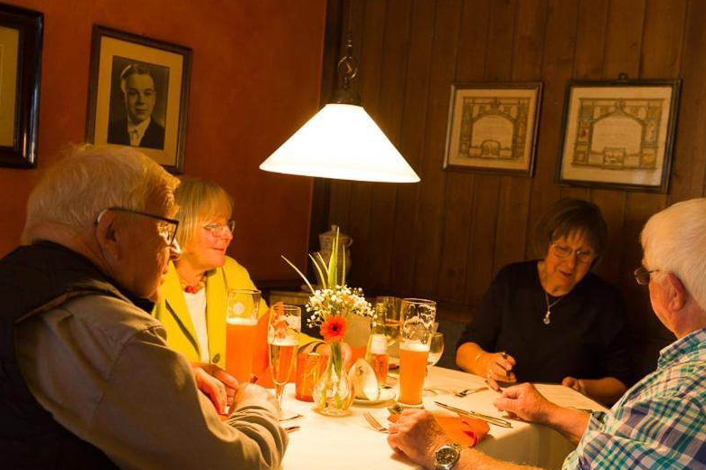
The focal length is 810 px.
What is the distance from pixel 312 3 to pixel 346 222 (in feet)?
3.57

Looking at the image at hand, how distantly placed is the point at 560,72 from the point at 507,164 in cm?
44

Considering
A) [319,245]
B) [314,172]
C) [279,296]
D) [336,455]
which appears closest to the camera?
[336,455]

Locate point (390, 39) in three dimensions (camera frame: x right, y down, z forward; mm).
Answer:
(178, -938, 3859)

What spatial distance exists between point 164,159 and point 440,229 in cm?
126

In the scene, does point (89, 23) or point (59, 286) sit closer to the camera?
point (59, 286)

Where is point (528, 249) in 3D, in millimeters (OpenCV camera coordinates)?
(745, 63, 3398)

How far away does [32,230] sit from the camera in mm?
1365

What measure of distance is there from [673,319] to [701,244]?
0.15m

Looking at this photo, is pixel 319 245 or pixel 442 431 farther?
pixel 319 245

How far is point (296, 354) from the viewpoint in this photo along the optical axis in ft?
6.32

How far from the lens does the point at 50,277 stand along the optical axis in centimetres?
123

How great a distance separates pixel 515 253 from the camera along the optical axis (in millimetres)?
3435

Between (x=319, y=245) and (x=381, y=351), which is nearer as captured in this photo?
(x=381, y=351)

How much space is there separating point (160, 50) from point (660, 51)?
196cm

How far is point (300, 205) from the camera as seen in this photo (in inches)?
159

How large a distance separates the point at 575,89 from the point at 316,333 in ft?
4.72

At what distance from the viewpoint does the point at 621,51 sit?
3.16 meters

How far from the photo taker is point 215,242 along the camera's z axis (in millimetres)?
2432

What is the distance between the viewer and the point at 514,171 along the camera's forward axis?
135 inches

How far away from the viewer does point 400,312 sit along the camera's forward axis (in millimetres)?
1972

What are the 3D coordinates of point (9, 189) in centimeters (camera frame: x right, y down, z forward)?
(-117, -16, 279)

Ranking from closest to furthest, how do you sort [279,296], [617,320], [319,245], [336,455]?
[336,455] < [617,320] < [279,296] < [319,245]
